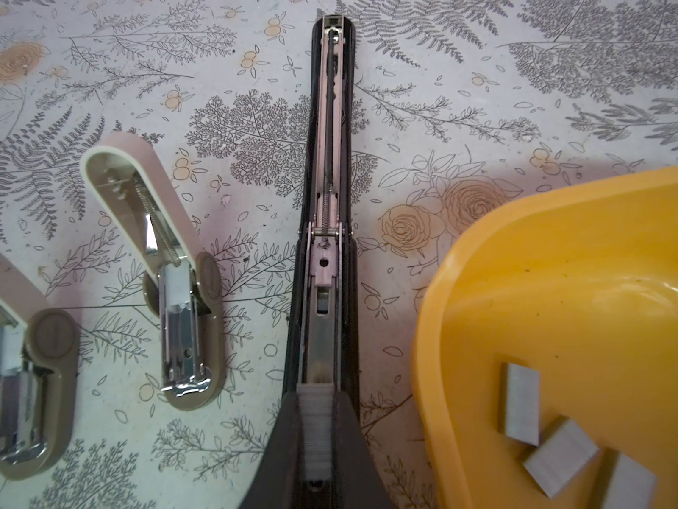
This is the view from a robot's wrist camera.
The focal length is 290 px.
### quick check: pixel (233, 71) or the single yellow bin seen at (532, 264) closer to cam?
The single yellow bin seen at (532, 264).

### How much distance separates the camera from pixel (201, 30), in cm?
21.8 centimetres.

### What's the distance from my viewpoint to pixel (290, 141), in cm?
18.1 centimetres.

### closer one? pixel (589, 187) / pixel (51, 482)
Pixel (589, 187).

### Pixel (581, 459) and pixel (101, 157): which is further from the camera?
Pixel (581, 459).

### What distance is there between the single yellow bin seen at (532, 264) and pixel (51, 482), in cm?
23.6 centimetres.

